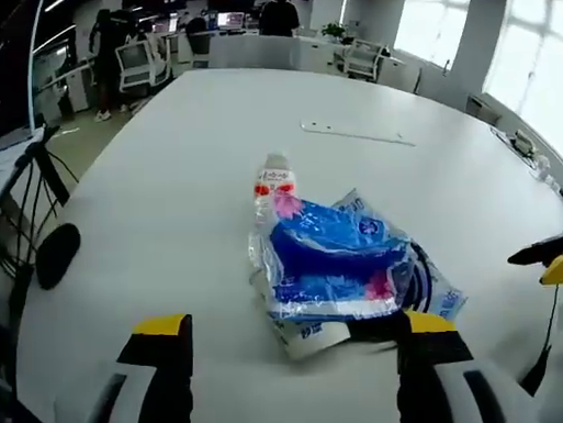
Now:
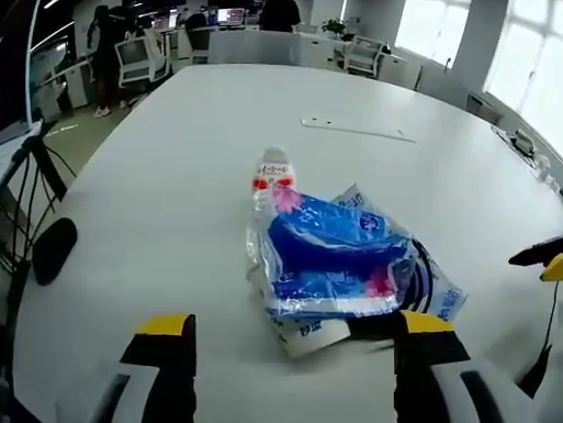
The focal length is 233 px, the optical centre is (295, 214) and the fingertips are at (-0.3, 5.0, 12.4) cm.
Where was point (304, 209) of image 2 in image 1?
[304, 215]
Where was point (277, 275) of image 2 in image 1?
[278, 279]
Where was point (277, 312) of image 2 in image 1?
[278, 315]
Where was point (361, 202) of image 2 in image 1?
[361, 207]
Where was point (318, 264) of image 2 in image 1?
[318, 268]
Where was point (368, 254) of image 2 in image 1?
[367, 258]
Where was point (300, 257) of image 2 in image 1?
[300, 262]
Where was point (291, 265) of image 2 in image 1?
[292, 269]
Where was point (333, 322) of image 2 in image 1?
[333, 324]
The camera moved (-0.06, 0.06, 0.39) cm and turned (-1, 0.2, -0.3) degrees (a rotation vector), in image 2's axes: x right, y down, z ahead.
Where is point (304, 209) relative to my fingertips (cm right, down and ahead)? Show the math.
Match in image 1: (304, 215)
Lens distortion: small
Without the rotation = (304, 215) rotated by (1, -0.2, 0.3) degrees = (303, 211)
Shift in y = 211 − 209 = 2 px, too small to triangulate
Depth ≈ 19.2 cm
Right of the camera = (x − centre x) × depth ÷ focal length = (304 − 295) × 19.2 ÷ 233 = 0.7 cm
Down from the camera = (y − centre y) × depth ÷ focal length = (209 − 214) × 19.2 ÷ 233 = -0.4 cm
From the fingertips = (right, down, depth) − fingertips = (0.7, -0.4, 19.2) − (-0.3, 5.0, 12.4) = (1.0, -5.4, 6.8) cm
If I closed now, would that point be between the fingertips? no
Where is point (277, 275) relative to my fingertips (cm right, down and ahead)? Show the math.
Match in image 1: (278, 279)
Lens distortion: small
Without the rotation = (278, 279) rotated by (1, -0.2, 0.3) degrees = (277, 275)
Shift in x = 277 − 277 = 0 px, too small to triangulate
Depth ≈ 15.8 cm
Right of the camera = (x − centre x) × depth ÷ focal length = (277 − 295) × 15.8 ÷ 233 = -1.2 cm
Down from the camera = (y − centre y) × depth ÷ focal length = (275 − 214) × 15.8 ÷ 233 = 4.1 cm
From the fingertips = (right, down, depth) − fingertips = (-1.2, 4.1, 15.8) − (-0.3, 5.0, 12.4) = (-0.9, -0.9, 3.4) cm
If I closed now, would that point be between the fingertips? no
